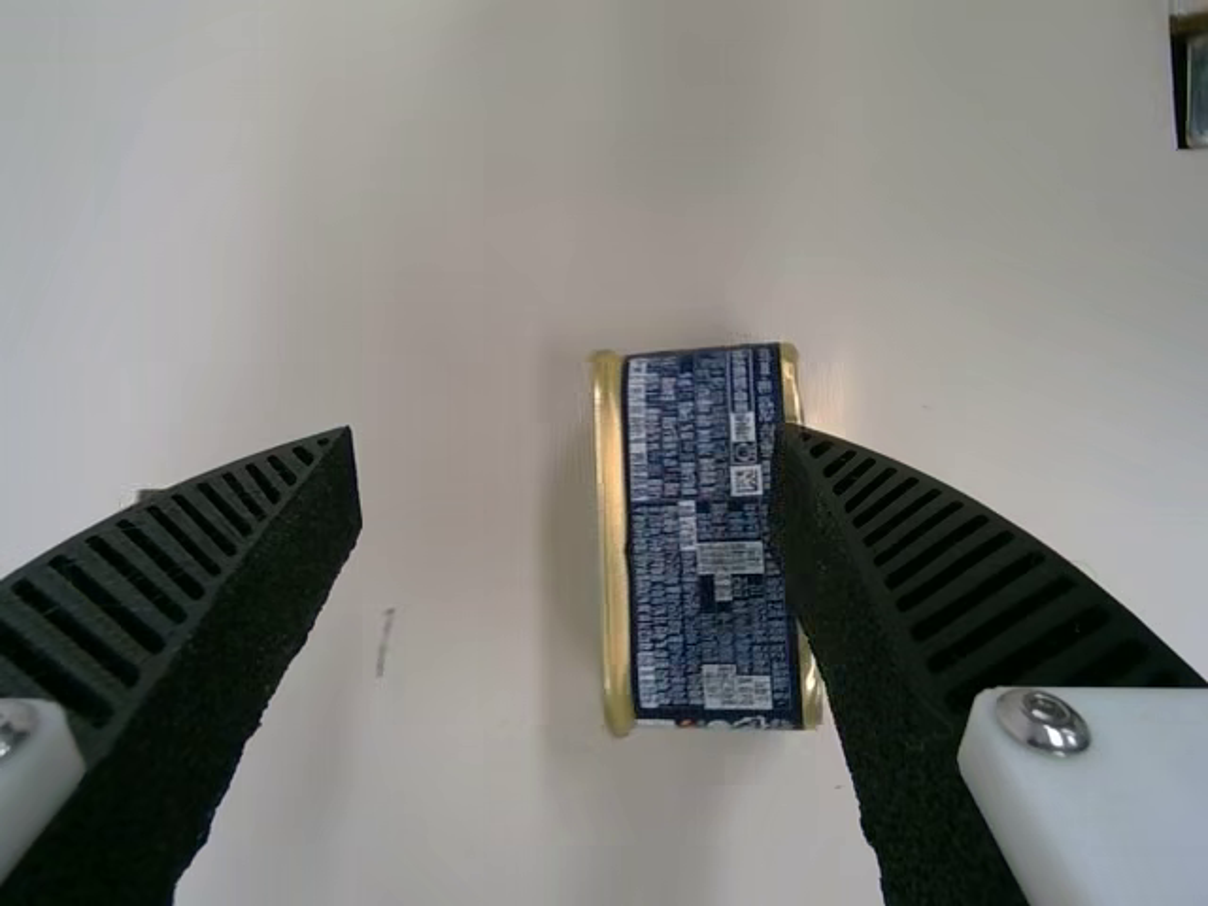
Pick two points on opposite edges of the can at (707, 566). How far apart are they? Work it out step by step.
Actual size ≈ 10.1 cm
Endpoints: (699, 350), (714, 725)
Apparent size = sqrt((714 - 699)^2 + (725 - 350)^2) = 375 px
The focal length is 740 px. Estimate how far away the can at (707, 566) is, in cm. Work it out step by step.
Depth = focal length * actual size / apparent size = 740 * 10.1 / 375 = 19.9 cm
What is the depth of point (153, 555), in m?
0.095
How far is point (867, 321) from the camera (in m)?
0.234
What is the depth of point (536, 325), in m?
0.260
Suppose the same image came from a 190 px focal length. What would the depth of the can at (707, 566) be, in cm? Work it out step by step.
Depth = focal length * actual size / apparent size = 190 * 10.1 / 375 = 5.1 cm
